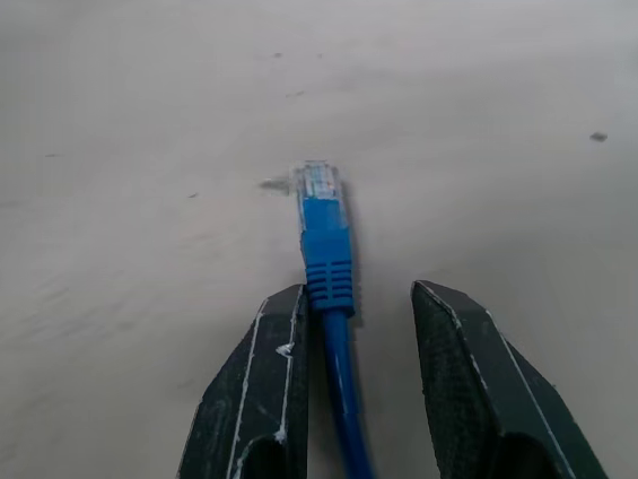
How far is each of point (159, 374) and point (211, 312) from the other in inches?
0.69

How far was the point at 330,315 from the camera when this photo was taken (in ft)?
0.316

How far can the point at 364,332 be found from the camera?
0.325 feet

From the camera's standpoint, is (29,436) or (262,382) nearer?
(262,382)

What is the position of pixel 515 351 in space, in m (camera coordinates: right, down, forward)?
(0.030, 0.017, 0.068)

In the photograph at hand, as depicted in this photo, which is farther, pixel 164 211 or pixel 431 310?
pixel 164 211

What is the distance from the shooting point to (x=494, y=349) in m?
0.068

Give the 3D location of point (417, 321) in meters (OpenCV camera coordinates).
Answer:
(0.021, 0.017, 0.093)

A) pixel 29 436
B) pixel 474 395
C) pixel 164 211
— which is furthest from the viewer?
pixel 164 211

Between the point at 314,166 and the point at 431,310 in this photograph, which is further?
the point at 314,166

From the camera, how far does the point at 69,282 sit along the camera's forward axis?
0.107m

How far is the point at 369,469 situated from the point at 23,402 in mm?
73

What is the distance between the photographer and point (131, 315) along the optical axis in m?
0.103

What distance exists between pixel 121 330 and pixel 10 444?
3.0 cm

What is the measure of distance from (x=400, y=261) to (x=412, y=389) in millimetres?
31

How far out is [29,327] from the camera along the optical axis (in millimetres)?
101

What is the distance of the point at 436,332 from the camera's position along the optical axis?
0.079 meters

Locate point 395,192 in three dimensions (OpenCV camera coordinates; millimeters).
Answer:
(21, -12, 119)

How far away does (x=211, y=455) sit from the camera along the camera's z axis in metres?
0.057

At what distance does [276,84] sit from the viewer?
0.467 feet

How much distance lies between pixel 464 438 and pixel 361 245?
5.5 centimetres

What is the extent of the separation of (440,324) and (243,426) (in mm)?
38

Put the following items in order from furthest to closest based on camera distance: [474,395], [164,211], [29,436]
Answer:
[164,211], [29,436], [474,395]
